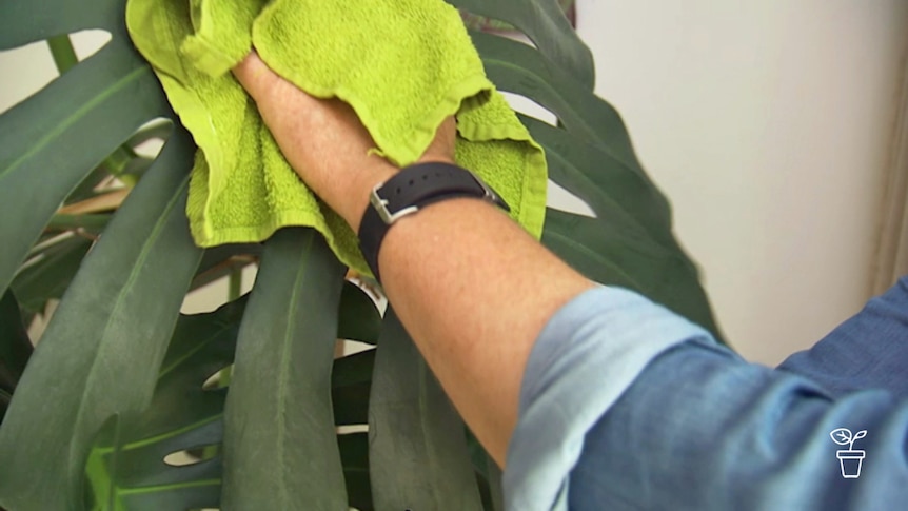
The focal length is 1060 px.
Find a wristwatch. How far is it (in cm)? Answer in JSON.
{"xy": [415, 198], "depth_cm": 52.8}
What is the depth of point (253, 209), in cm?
60.2
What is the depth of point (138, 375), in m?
0.569
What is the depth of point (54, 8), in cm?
56.3
